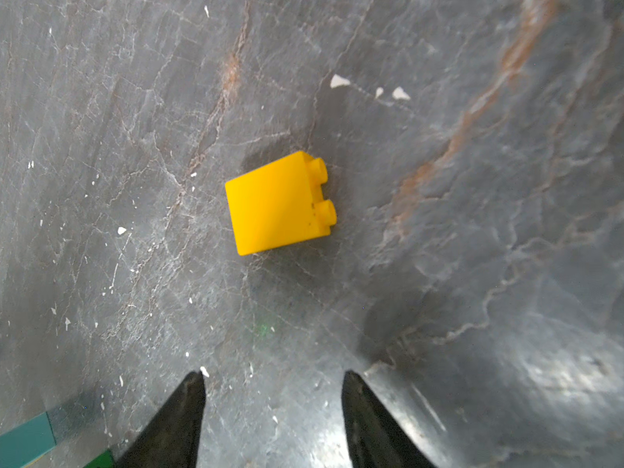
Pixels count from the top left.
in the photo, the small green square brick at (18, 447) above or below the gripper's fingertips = below
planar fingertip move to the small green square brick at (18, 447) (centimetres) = left: 22.6; down: 17.0
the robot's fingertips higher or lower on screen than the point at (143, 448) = higher
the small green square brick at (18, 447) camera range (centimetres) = 22.8
